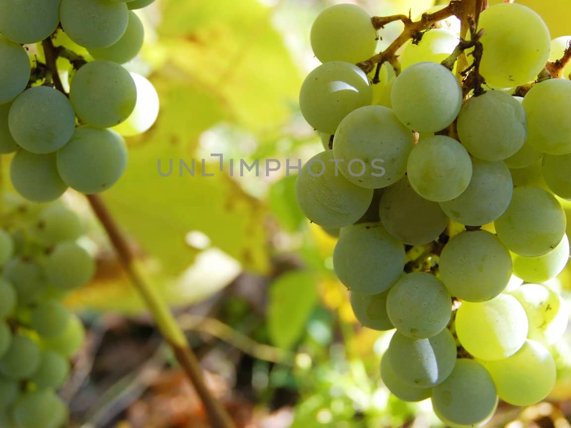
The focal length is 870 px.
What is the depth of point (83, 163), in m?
0.204
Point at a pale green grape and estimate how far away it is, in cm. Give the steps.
Position in the image: (372, 147)
Edge pixels: (368, 106), (377, 188)
Span in pixels = √((377 - 368)² + (188 - 106)²) = 82 px
Real span ≈ 1.7 cm
Depth = focal length · real span / span in pixels = 870 · 1.7 / 82 = 18.0 cm
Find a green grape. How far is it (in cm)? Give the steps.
Position in the image: (512, 44)
Edge pixels: (511, 86), (514, 3)
Span in pixels = √((514 - 511)² + (86 - 3)²) = 83 px
Real span ≈ 1.7 cm
Depth = focal length · real span / span in pixels = 870 · 1.7 / 83 = 17.8 cm
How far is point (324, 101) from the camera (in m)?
0.190
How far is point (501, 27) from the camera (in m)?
0.180
